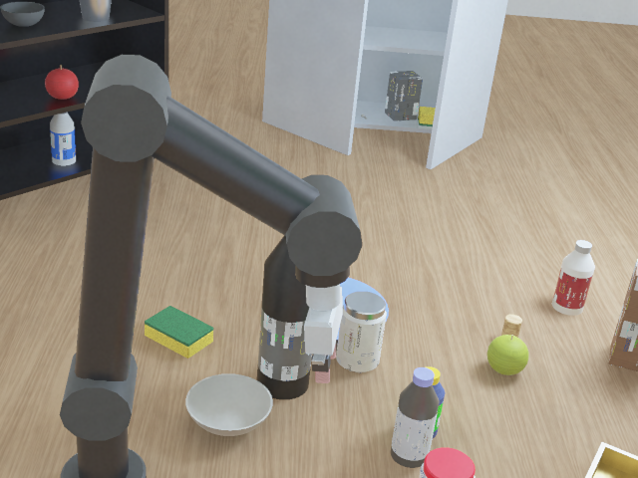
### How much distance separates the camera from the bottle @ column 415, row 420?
about 1.32 m

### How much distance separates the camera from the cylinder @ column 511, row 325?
about 1.65 m

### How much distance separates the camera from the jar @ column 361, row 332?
about 1.51 m

